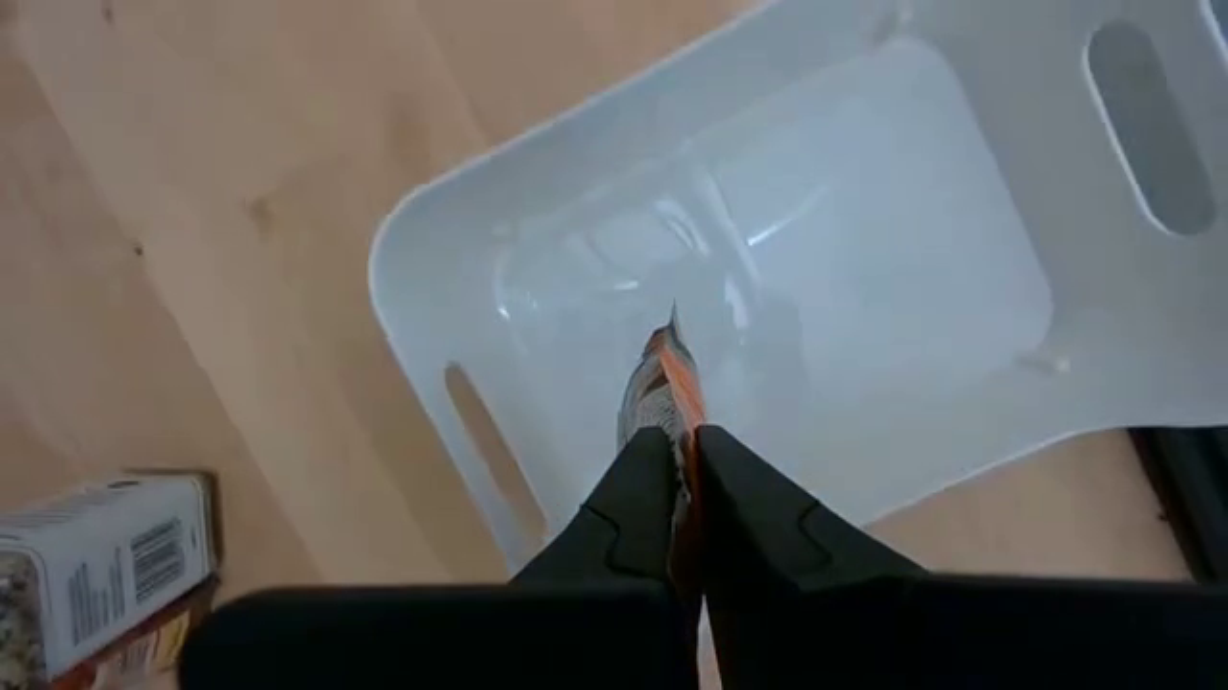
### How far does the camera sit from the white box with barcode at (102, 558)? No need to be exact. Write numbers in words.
nineteen centimetres

